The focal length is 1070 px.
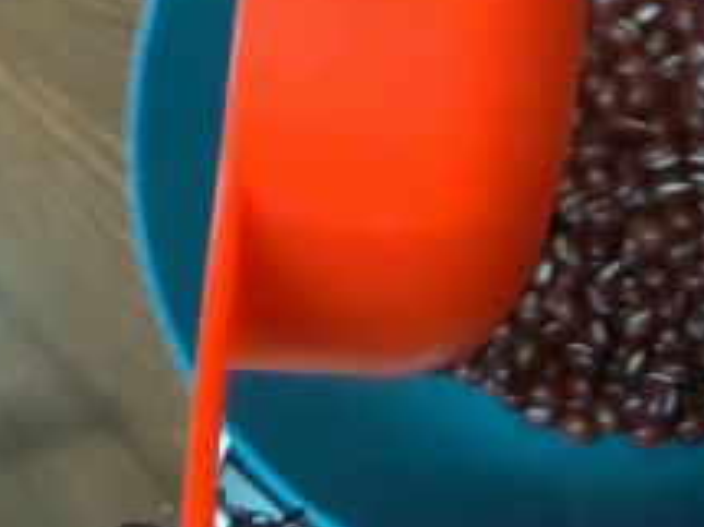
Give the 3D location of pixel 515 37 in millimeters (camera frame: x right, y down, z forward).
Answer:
(14, -20, 97)

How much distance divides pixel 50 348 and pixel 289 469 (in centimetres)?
20.1

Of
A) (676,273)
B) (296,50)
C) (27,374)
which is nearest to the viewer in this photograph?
(296,50)

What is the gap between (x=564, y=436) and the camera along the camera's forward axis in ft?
0.710

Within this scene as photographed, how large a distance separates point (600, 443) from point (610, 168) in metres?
0.053

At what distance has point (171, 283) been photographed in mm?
207

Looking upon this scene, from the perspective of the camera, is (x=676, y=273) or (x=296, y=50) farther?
(x=676, y=273)

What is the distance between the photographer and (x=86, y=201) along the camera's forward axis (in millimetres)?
366

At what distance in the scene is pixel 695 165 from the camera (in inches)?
7.93

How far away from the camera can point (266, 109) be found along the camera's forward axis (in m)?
0.091

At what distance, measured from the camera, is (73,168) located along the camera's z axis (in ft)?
1.216

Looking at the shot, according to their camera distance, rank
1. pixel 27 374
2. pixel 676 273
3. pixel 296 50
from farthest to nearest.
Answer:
pixel 27 374 > pixel 676 273 > pixel 296 50

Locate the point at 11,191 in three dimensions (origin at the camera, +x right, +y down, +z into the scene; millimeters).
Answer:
(-129, -27, 389)

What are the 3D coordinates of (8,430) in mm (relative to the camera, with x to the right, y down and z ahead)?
(-124, 60, 376)

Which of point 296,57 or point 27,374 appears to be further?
point 27,374

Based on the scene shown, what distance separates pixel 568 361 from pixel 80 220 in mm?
206

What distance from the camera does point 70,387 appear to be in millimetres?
360

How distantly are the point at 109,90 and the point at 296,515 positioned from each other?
0.166m

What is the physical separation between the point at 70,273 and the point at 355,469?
0.198 metres

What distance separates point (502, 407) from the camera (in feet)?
0.736

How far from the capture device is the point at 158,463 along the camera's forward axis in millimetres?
335
